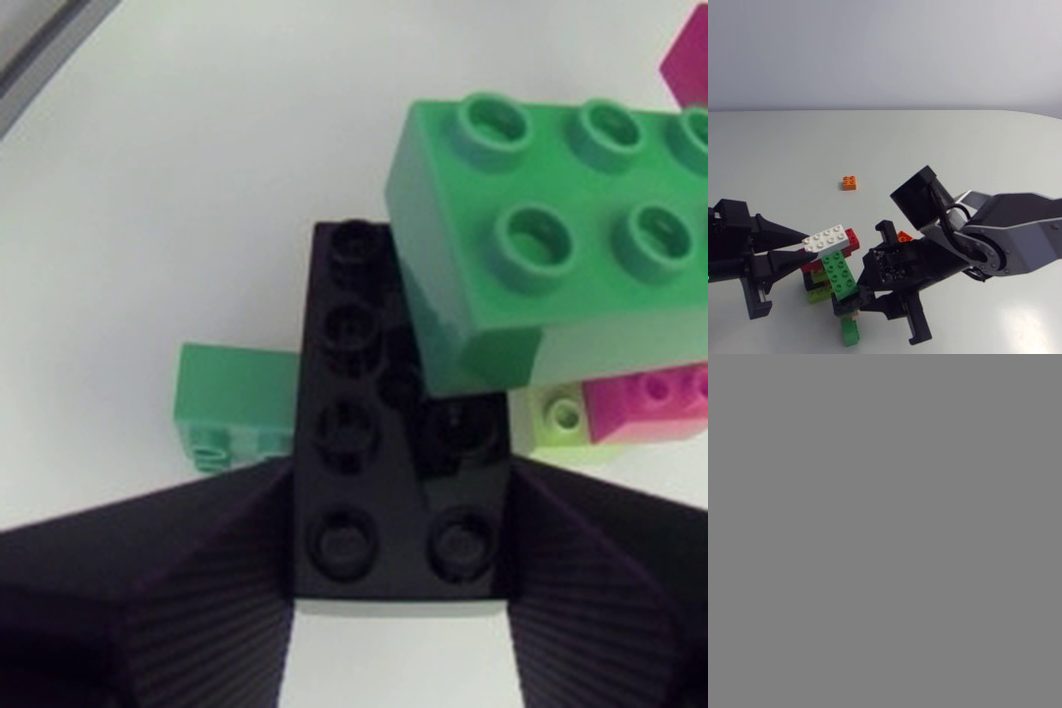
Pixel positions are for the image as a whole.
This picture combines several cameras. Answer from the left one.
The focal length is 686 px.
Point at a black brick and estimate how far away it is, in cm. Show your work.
Position in the image: (373, 340)
Edges: (299, 408), (503, 414)
Span in pixels = sqrt((503 - 299)^2 + (414 - 408)^2) = 204 px
Real span: about 2.9 cm
Depth = focal length * real span / span in pixels = 686 * 2.9 / 204 = 9.8 cm
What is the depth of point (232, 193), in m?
0.21
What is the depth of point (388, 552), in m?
0.09
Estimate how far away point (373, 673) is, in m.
0.15
